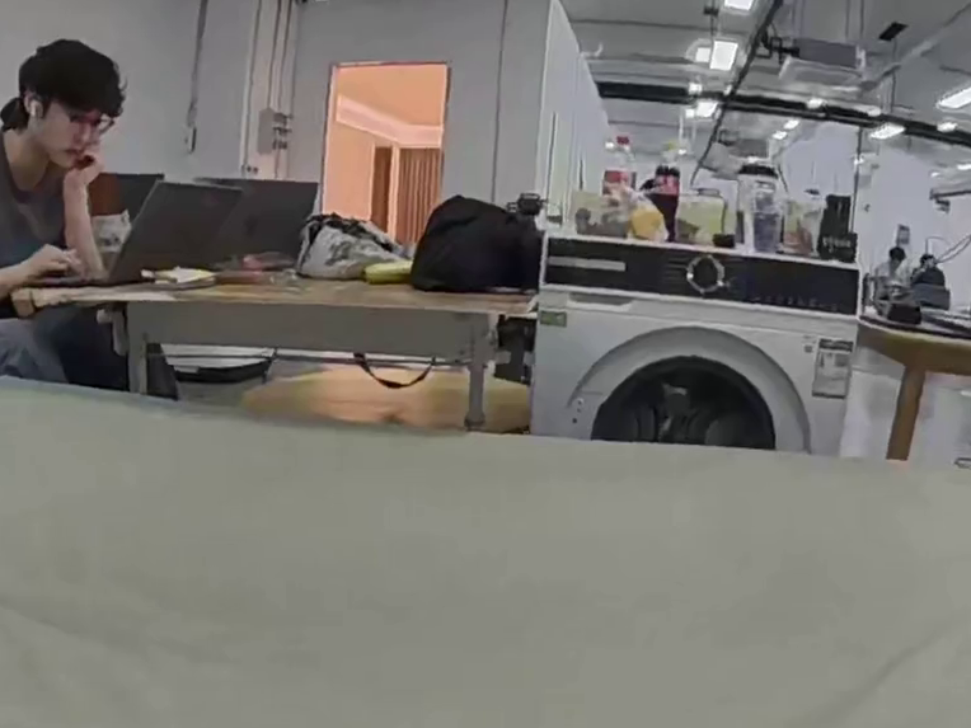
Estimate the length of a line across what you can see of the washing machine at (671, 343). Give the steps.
Actual size ≈ 58.1 cm
Edge pixels: (538, 333), (852, 358)
Apparent size = √((852 − 538)² + (358 − 333)²) = 315 px
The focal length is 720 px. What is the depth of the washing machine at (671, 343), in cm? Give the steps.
Distance from the camera = focal length × actual size ÷ apparent size = 720 × 58.1 ÷ 315 = 132.8 cm
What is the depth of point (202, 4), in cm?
485.8
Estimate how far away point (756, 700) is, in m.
0.415
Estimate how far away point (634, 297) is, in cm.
127.3
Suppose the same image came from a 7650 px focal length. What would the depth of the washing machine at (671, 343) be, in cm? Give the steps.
Distance from the camera = focal length × actual size ÷ apparent size = 7650 × 58.1 ÷ 315 = 1411.0 cm
